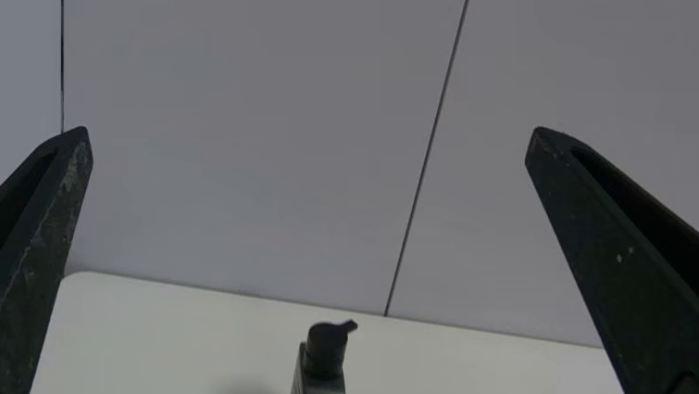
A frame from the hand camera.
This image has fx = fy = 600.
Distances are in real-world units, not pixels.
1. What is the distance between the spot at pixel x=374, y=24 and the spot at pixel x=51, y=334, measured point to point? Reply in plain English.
I get 46.6 centimeters.
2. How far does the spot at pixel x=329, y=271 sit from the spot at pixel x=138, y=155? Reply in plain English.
Approximately 26.2 centimeters.
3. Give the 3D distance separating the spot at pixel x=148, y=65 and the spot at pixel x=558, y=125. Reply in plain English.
They're about 42.6 centimeters apart.
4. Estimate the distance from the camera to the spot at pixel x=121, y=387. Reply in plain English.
Looks like 56.7 centimeters.
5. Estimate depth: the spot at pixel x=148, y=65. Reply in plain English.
I'd estimate 59.2 centimeters.
